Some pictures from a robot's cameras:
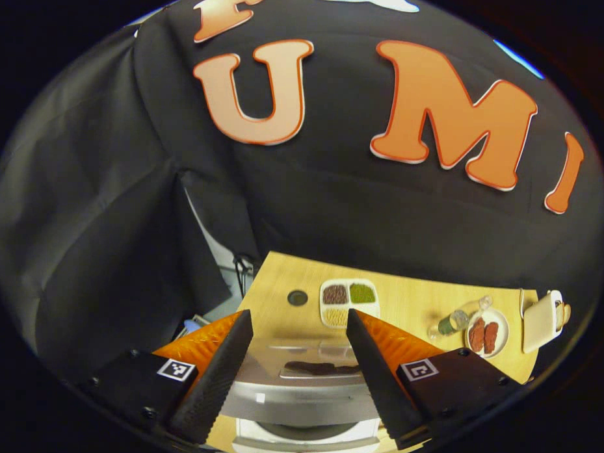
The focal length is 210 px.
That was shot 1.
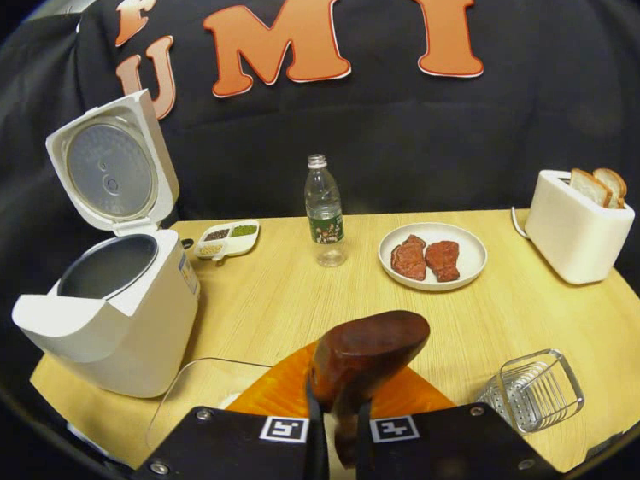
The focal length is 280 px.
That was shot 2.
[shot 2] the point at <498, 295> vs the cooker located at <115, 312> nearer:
cooker located at <115, 312>
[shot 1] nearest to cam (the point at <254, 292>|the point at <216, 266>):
point at <254, 292>
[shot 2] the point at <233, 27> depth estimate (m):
0.460
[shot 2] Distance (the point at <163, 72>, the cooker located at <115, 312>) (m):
0.763
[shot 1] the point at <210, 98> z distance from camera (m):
0.459
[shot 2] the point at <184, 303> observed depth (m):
0.375
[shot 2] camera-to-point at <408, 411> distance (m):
0.078
